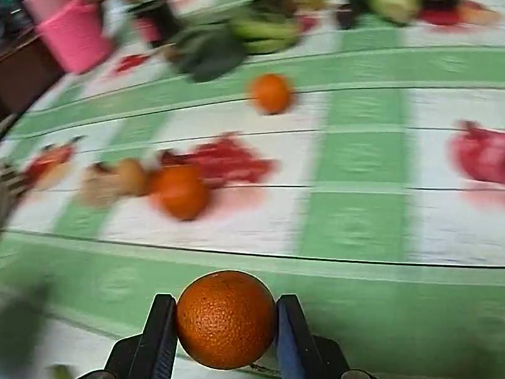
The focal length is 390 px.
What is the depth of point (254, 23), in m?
0.329
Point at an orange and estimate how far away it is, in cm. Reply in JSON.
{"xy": [223, 311], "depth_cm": 10.5}
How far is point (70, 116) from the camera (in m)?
0.427
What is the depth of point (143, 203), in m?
0.260
